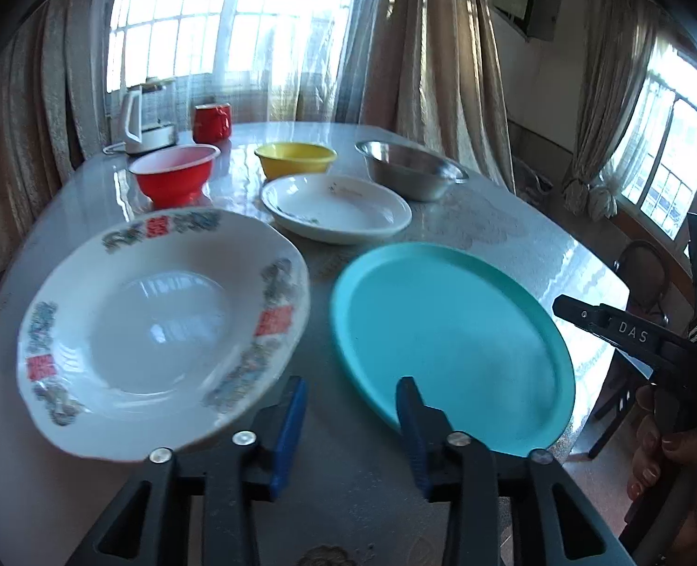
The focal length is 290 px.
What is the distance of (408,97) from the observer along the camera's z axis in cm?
96.8

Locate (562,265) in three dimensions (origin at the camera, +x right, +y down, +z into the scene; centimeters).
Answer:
(33.8, -3.6, 36.0)

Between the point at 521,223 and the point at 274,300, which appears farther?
the point at 521,223

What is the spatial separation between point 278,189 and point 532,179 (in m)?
2.214

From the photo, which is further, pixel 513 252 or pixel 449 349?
pixel 513 252

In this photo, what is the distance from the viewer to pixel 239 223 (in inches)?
8.05

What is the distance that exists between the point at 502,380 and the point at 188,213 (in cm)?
27.3

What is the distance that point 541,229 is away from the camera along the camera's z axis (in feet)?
1.504

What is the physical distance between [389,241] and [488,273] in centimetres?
10.6

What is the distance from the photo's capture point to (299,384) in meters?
0.103

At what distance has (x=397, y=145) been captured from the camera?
17.18 inches

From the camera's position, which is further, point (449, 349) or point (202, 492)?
point (449, 349)

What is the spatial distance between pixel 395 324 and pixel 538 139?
2.487 meters

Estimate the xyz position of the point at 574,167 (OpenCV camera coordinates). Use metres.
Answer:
(1.620, -0.887, 1.461)

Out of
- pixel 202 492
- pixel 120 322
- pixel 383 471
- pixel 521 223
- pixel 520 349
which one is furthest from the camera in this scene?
pixel 521 223

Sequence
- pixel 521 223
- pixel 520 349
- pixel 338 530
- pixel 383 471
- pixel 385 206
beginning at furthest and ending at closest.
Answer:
pixel 521 223, pixel 385 206, pixel 520 349, pixel 383 471, pixel 338 530

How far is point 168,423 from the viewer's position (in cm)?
9.1

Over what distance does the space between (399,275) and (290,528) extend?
198mm

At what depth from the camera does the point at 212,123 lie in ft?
1.590

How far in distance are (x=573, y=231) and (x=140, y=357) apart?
7.870 ft

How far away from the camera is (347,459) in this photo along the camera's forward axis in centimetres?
12.4

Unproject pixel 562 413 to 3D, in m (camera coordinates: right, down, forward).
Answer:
(0.151, 0.088, 0.144)

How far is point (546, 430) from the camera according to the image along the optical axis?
137mm
